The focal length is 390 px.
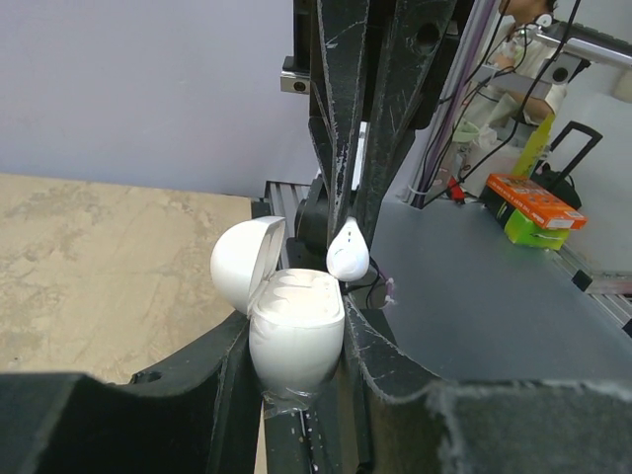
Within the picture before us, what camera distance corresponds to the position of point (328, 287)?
0.386ft

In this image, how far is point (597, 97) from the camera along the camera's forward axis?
200.0 cm

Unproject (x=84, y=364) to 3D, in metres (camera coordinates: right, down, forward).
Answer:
(-0.226, 0.119, 0.362)

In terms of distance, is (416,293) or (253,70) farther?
(253,70)

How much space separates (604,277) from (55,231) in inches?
34.08

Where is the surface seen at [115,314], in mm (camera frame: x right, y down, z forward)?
(-227, 82, 418)

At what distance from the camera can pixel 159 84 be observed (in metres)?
0.604

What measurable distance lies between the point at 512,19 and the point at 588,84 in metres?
1.872

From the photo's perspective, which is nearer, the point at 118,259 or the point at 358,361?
the point at 358,361

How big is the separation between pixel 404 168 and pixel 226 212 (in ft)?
1.190

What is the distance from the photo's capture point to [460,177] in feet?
2.883

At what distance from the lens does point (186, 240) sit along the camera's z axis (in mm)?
553

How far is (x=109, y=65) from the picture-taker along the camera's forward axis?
576 mm

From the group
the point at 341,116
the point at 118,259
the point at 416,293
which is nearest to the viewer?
the point at 341,116

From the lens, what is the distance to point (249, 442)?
0.314 ft

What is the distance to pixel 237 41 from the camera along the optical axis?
0.590 m

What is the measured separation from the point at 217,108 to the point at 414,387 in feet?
2.150
